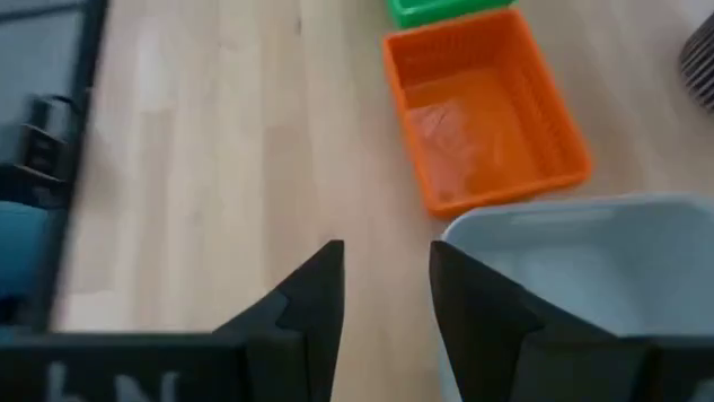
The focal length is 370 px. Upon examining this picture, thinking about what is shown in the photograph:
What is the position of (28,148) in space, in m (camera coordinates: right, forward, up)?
(-0.306, 0.337, 0.049)

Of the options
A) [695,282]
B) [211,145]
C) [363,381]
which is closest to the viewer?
[695,282]

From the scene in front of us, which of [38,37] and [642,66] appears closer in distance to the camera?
[642,66]

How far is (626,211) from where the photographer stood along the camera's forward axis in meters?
0.210

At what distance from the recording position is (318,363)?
0.226ft

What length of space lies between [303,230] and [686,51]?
37.0 centimetres

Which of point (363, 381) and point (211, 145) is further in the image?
point (211, 145)

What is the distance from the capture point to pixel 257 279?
0.981 ft

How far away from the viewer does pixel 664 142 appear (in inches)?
11.89

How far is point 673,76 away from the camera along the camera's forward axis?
1.052 ft

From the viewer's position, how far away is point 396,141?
329 millimetres

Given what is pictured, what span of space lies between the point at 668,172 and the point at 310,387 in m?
0.353

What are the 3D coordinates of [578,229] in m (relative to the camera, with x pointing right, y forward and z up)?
(0.149, 0.243, -0.019)

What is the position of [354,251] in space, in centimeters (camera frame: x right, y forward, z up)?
(-0.2, 29.9, -4.1)

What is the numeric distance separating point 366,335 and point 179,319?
0.498 ft

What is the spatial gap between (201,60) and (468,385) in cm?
40.9

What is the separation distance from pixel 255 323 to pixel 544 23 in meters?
0.405

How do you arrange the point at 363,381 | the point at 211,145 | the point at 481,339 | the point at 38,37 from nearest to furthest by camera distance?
the point at 481,339
the point at 363,381
the point at 211,145
the point at 38,37

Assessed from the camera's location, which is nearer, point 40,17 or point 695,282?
point 695,282

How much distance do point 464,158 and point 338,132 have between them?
11.5 centimetres

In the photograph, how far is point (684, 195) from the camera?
190mm

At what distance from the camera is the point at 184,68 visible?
1.268 ft

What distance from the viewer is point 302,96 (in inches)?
14.03
